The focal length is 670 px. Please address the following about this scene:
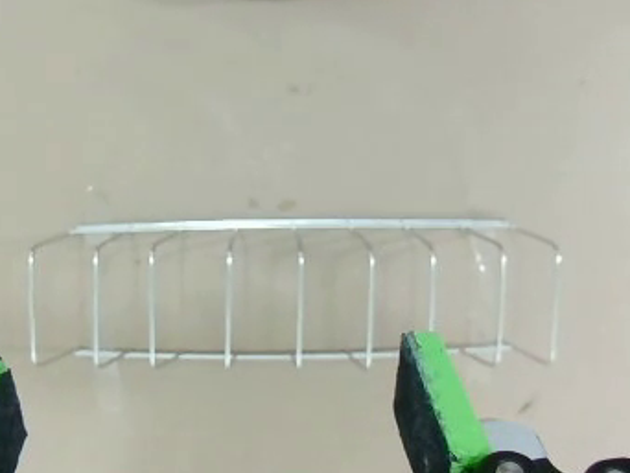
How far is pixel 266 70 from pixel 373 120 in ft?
0.266

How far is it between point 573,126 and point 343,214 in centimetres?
17.9

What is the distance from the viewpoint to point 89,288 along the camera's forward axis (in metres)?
0.449

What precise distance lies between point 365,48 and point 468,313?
0.642 ft

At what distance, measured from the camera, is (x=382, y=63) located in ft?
1.484

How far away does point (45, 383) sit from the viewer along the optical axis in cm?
44.8

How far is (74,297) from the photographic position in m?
0.448

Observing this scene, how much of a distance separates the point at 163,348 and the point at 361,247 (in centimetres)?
15.3

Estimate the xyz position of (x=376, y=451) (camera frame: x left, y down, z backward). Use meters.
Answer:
(-0.046, 0.152, -0.456)

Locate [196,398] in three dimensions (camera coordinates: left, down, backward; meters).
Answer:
(0.081, 0.113, -0.451)

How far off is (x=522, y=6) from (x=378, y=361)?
10.77 inches

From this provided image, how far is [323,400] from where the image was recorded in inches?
17.90

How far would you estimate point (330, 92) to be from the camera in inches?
17.79

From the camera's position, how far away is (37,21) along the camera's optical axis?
0.447 metres

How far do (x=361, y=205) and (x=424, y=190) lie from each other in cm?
4.4

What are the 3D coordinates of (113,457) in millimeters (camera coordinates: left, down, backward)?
(142, 161, -451)

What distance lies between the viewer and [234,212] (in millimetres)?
451

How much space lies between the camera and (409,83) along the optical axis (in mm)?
453
